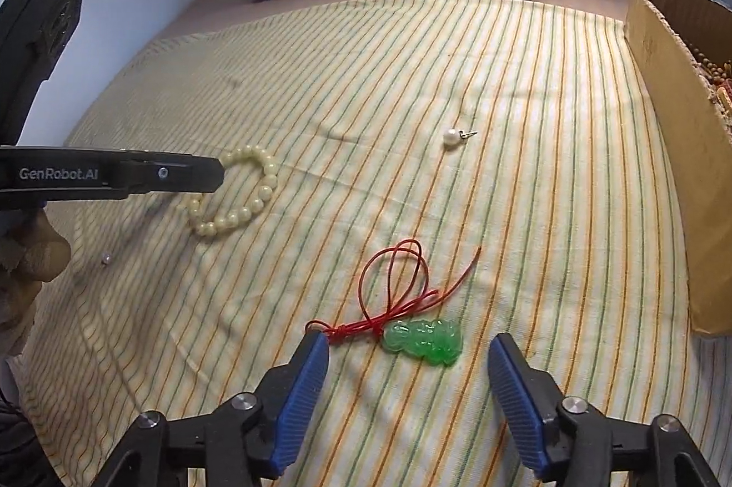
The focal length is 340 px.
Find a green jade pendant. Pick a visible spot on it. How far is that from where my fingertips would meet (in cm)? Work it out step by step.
Where the fingertips would meet: pixel (407, 340), depth ≈ 12.9 cm
Green jade pendant: pixel (436, 340), depth ≈ 12.5 cm
Forward = object depth − fingertip depth = 12.5 − 12.9 = -0.4 cm
Right of the fingertips ≈ 1.1 cm
Down from the fingertips ≈ -0.1 cm
Straight-line distance = √(forward² + right² + down²) = √((-0.4)² + 1.1² + (-0.1)²) = 1.2 cm
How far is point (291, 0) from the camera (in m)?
0.307
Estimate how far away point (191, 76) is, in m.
0.254
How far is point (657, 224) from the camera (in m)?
0.130
